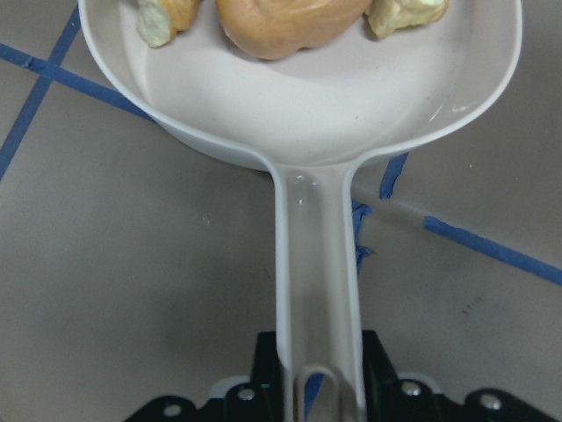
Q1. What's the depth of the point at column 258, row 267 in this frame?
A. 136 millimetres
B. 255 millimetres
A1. B. 255 millimetres

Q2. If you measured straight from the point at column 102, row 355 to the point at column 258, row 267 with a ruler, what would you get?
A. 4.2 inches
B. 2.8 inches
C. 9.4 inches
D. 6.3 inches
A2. A. 4.2 inches

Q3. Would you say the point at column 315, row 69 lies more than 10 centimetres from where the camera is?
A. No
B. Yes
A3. B. Yes

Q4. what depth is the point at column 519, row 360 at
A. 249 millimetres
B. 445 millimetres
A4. A. 249 millimetres

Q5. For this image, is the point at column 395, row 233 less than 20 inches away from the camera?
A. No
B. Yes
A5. B. Yes

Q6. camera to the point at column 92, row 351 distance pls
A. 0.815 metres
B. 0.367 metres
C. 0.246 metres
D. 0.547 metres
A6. C. 0.246 metres

